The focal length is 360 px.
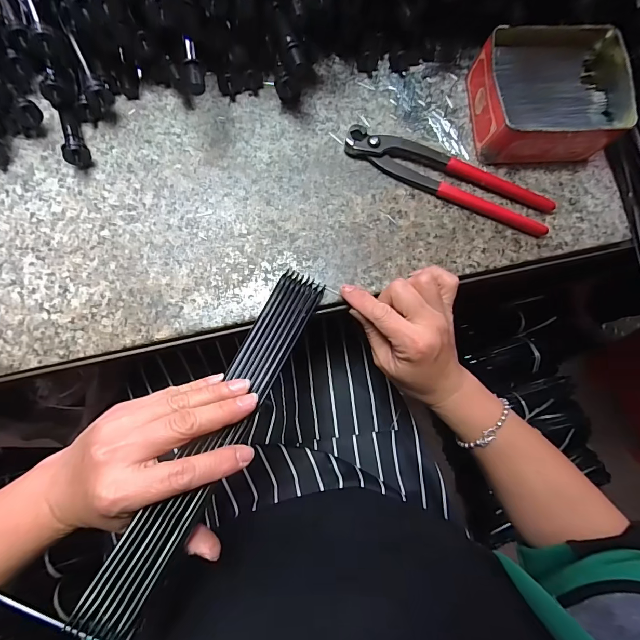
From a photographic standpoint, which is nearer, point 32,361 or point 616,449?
point 32,361

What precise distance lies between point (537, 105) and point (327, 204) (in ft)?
0.679

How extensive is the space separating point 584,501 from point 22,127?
0.561m

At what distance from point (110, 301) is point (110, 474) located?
0.147m

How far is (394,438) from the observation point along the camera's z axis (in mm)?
430

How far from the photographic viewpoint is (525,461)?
0.995 feet

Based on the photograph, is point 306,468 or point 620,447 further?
point 620,447

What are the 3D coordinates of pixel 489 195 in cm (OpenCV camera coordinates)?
(15.7, -11.5, 33.3)

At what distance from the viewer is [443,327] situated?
0.289 m

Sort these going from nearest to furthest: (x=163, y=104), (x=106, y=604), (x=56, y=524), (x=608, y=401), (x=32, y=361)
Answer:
(x=106, y=604)
(x=56, y=524)
(x=32, y=361)
(x=163, y=104)
(x=608, y=401)

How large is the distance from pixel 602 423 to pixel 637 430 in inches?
4.25

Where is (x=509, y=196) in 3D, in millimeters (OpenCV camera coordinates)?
(174, -114, 331)

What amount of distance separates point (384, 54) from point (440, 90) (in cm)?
6.3

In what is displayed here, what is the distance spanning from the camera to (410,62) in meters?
0.343

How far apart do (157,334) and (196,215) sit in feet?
0.350

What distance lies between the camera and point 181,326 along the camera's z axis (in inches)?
11.66

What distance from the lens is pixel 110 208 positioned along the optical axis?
30.4cm

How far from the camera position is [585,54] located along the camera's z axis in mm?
331

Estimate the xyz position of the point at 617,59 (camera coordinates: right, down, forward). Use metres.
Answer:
(0.258, -0.226, 0.312)

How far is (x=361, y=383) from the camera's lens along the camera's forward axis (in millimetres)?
443

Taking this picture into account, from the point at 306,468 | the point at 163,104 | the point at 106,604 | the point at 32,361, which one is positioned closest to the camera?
the point at 106,604

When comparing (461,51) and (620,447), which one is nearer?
(461,51)

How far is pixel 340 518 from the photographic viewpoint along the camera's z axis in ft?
1.111
